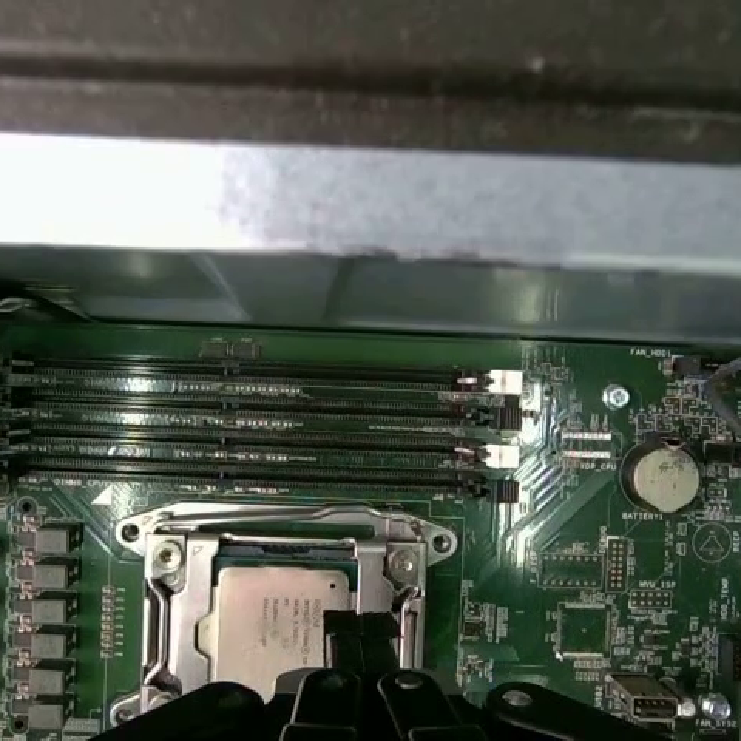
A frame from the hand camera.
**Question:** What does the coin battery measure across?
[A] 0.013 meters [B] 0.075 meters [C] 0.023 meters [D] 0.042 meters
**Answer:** C

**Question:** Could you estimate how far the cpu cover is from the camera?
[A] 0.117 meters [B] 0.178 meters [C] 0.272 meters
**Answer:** B

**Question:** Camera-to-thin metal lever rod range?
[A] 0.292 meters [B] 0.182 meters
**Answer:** B

